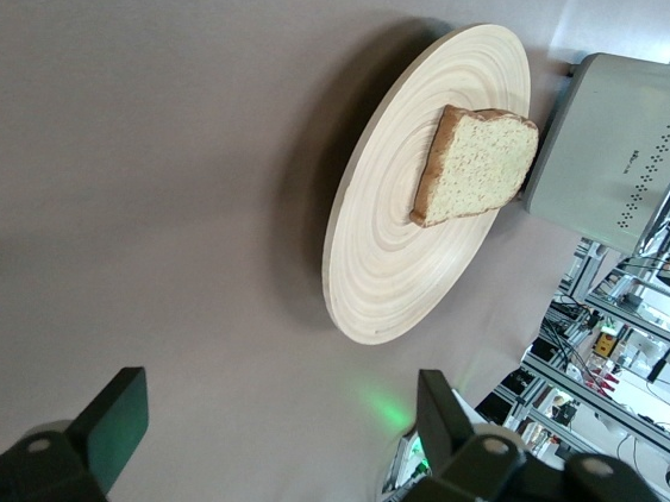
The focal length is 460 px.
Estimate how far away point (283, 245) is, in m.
0.35
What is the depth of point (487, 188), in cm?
46.5
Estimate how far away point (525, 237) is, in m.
0.83
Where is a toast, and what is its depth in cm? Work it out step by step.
Pixel: (476, 163)
Opposite edges: (462, 217), (495, 108)
Apparent size = sqrt((495 - 462)**2 + (217 - 108)**2) = 114 px
Real size ~ 11.0 cm
Distance from the camera = focal length * real size / apparent size = 460 * 11.0 / 114 = 44.4 cm
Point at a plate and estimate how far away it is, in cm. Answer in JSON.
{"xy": [390, 240], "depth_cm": 43.6}
